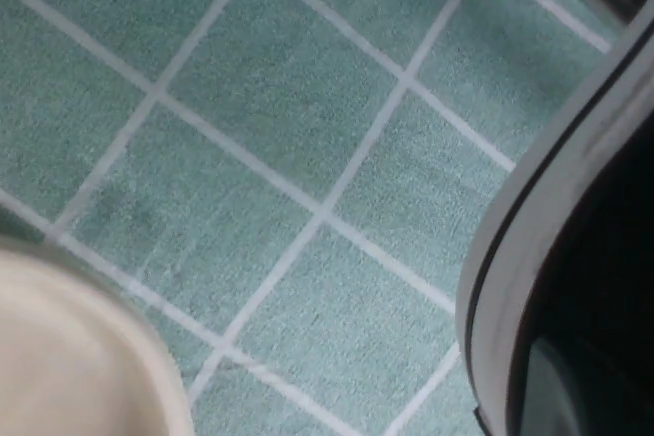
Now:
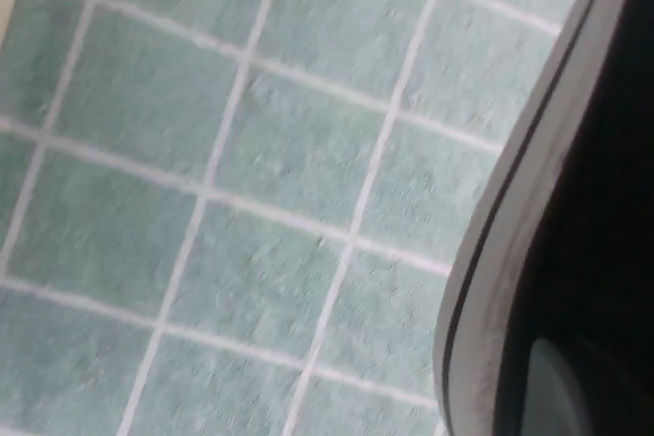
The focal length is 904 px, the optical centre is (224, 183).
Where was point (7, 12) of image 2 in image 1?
out of view
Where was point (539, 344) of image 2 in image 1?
on the gripper
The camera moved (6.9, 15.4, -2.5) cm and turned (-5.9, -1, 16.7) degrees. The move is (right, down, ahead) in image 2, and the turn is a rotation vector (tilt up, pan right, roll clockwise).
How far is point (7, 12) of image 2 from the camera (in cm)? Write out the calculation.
Match in image 1: out of view, so can't triangulate
Estimated depth ≈ 23.4 cm
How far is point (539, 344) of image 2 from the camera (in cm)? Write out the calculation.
Match in image 1: it moves with the camera, so can't triangulate
Estimated depth ≈ 10.8 cm
